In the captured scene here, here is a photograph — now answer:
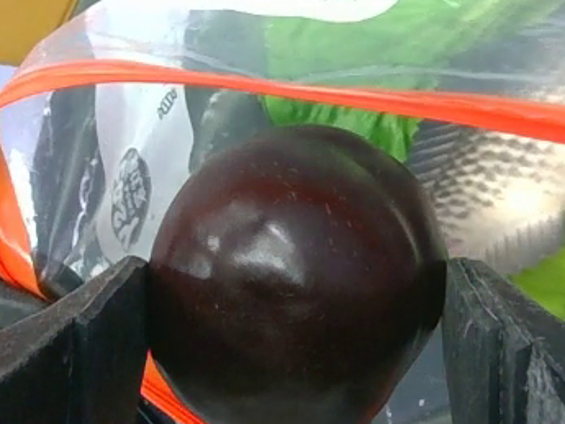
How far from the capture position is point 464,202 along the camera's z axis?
174mm

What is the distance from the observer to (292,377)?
5.03 inches

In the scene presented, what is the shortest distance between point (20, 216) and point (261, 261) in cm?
6.4

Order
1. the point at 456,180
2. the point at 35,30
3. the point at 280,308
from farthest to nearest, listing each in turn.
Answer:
1. the point at 35,30
2. the point at 456,180
3. the point at 280,308

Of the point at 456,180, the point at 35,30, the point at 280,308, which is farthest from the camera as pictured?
the point at 35,30

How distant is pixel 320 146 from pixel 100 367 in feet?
0.184

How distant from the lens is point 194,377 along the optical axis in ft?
0.444

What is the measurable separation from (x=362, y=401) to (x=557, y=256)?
7.7 cm

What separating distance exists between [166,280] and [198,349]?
14mm

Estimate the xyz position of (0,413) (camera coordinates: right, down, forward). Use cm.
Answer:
(-3.0, 2.2, 8.0)

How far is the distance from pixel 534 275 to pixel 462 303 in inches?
2.66

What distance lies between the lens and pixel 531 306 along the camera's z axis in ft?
0.357

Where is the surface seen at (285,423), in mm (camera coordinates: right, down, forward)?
(1, 39, 134)

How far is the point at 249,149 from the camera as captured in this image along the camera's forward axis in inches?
5.42

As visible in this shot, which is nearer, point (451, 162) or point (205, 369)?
point (205, 369)

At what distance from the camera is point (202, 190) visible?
135 mm

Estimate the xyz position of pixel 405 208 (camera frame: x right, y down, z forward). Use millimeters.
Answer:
(24, -1, 135)

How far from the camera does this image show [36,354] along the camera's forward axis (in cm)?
9.3

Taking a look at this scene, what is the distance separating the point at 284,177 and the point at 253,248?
1.4 centimetres

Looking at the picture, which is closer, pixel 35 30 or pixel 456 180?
pixel 456 180

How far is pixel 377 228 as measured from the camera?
0.424 ft

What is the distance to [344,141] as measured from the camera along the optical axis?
0.459 ft
